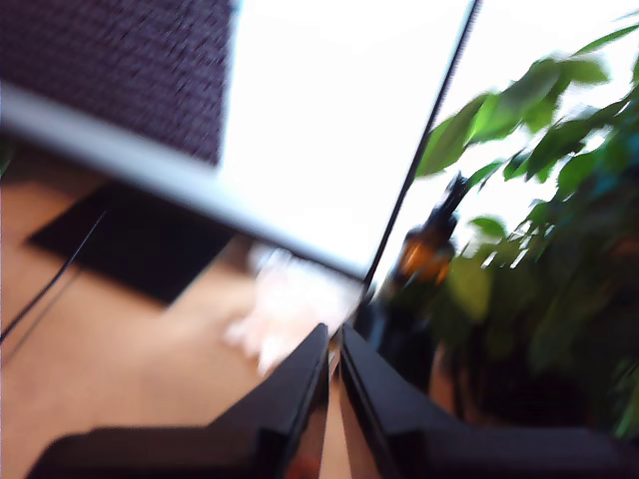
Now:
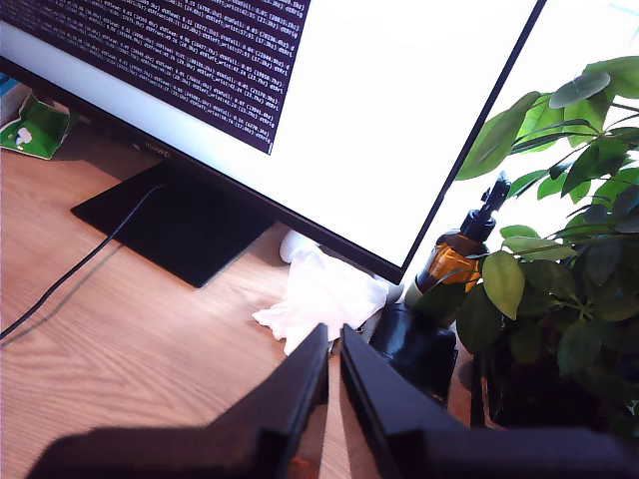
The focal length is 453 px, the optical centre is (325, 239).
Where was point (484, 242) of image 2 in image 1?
[450, 238]
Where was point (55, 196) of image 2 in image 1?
[6, 225]
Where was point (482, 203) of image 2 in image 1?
[445, 196]
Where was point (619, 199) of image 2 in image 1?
[580, 187]
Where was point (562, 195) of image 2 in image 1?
[526, 178]
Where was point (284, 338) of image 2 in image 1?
[257, 353]
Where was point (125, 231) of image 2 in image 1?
[82, 255]
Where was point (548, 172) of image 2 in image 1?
[509, 161]
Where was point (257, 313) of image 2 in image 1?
[228, 329]
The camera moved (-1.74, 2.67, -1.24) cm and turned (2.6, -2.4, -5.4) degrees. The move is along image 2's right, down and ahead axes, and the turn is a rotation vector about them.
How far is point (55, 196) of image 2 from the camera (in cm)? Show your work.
In image 1: (6, 225)
Lens distortion: small
Corrected for the turn = (6, 225) rotated by (-2.6, 2.4, 5.4) degrees = (36, 217)
Disparity in y = 217 - 196 = 21 px
Pixels from centre = 217 - 239 = -22 px
Depth = (focal length · move down - pixels from centre · move ahead) / disparity = (453 · 2.67 - (-22) · (-1.24)) / 21 = (1209.51 - 27.28) / 21 = 1182.23 / 21 = 56.3 cm
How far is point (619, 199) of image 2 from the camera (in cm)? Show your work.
In image 1: (580, 187)
Lens distortion: small
Corrected for the turn = (580, 187) rotated by (-2.6, 2.4, 5.4) degrees = (608, 232)
Disparity in y = 232 - 199 = 33 px
Pixels from centre = 232 - 239 = -7 px
Depth = (focal length · move down - pixels from centre · move ahead) / disparity = (453 · 2.67 - (-7) · (-1.24)) / 33 = (1209.51 - 8.68) / 33 = 1200.83 / 33 = 36.4 cm
